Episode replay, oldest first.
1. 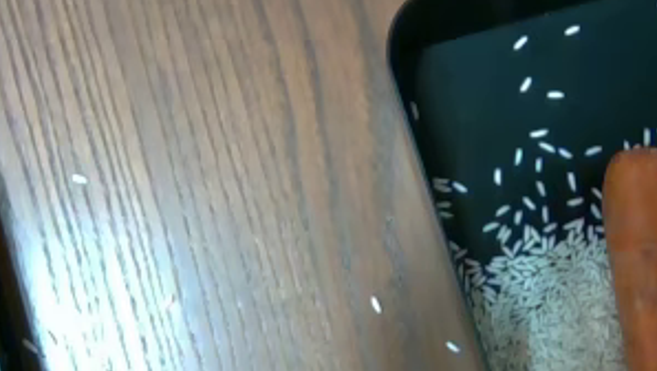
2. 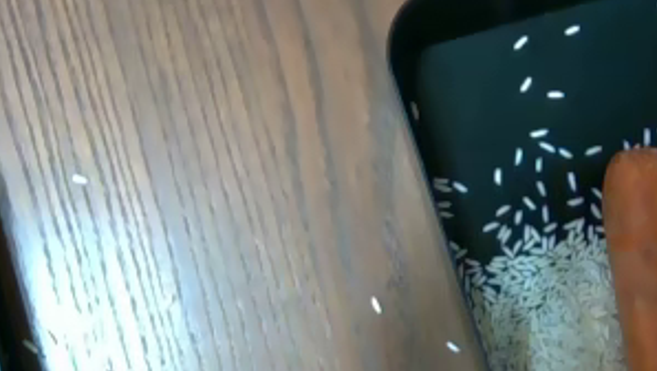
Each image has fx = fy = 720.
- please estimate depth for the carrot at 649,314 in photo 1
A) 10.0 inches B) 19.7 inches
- A
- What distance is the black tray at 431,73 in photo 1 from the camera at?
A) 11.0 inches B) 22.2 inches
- A
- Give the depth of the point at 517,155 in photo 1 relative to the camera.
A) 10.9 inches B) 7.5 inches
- A
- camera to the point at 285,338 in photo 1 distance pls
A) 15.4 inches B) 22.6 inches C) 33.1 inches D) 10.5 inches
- D
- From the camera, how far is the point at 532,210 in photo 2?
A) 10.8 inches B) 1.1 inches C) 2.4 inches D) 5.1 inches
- A
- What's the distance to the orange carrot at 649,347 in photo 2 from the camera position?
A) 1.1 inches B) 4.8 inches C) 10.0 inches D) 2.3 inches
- C
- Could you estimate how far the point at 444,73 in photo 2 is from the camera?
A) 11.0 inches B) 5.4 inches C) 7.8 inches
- A
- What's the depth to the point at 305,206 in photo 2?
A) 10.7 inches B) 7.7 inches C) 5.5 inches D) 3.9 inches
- A
